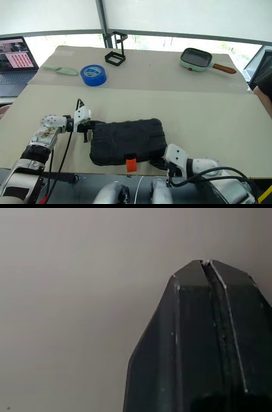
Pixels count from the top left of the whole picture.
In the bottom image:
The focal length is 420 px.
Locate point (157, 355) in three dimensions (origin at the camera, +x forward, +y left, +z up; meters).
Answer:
(0.067, -0.003, -0.007)

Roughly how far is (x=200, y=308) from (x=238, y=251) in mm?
36

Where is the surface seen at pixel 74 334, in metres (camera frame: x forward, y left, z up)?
(0.102, 0.014, -0.005)

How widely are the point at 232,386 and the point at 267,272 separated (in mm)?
46

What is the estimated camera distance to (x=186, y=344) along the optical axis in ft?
0.211

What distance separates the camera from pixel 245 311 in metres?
0.070

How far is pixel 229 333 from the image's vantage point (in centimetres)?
6.6

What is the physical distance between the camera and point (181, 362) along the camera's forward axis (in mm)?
62

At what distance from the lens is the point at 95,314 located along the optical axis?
0.337 feet

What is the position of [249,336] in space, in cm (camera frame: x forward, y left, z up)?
(6.6, -1.8, -0.4)

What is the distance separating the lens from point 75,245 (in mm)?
108

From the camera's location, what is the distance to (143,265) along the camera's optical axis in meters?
0.104

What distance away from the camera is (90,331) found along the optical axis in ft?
0.334

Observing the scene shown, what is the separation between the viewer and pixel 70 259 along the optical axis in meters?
0.107
